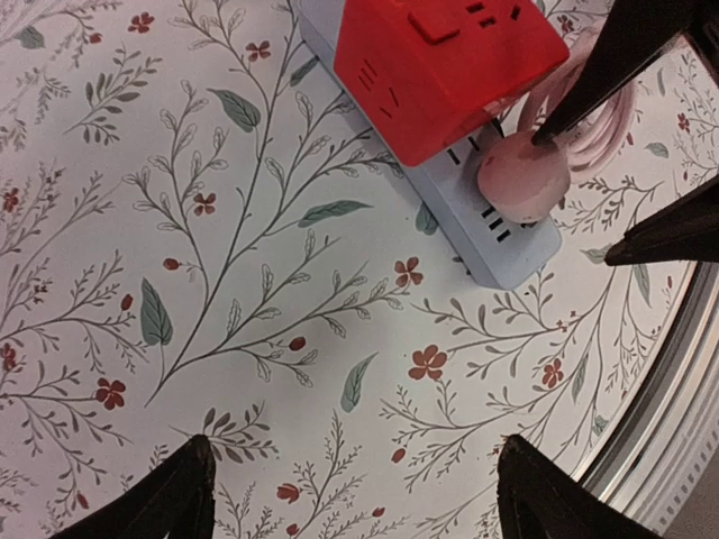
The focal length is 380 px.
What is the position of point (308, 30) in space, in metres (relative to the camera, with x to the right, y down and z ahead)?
(-0.025, -0.120, 0.172)

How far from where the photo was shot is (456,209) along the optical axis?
159 mm

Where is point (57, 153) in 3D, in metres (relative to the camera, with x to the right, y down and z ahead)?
(-0.165, -0.061, 0.161)

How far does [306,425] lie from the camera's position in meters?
0.174

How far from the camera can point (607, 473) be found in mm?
200

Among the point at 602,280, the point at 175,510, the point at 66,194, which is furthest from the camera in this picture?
the point at 602,280

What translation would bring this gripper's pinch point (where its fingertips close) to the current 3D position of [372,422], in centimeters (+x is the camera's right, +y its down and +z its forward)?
(0.7, 2.5, 8.5)

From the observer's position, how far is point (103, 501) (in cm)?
15.6

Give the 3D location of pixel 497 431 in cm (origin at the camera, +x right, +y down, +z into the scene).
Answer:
(7.7, 9.1, 18.6)

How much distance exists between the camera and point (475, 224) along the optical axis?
0.525 ft

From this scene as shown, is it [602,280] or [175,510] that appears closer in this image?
[175,510]

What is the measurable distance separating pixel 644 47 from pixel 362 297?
151 mm

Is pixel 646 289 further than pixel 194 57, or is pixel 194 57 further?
pixel 646 289

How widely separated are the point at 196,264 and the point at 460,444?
162mm

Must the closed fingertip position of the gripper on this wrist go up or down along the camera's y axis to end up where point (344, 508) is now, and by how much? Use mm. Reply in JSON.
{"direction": "down", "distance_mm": 76}

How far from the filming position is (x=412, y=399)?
0.593ft

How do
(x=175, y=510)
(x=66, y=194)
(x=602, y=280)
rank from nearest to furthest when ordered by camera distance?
(x=175, y=510), (x=66, y=194), (x=602, y=280)

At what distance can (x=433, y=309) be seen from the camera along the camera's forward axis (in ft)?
0.603

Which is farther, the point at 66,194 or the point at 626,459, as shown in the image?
the point at 626,459

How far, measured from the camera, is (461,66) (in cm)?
9.9

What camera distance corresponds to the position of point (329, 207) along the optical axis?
0.180 meters

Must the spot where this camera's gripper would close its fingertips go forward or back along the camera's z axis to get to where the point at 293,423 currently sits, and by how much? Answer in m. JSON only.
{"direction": "forward", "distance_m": 0.080}

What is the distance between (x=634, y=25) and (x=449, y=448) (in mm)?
198

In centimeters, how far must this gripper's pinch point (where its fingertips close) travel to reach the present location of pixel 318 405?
8.6

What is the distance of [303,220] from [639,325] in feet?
0.722

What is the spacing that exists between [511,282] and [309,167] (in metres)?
0.108

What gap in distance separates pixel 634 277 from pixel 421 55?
0.203 m
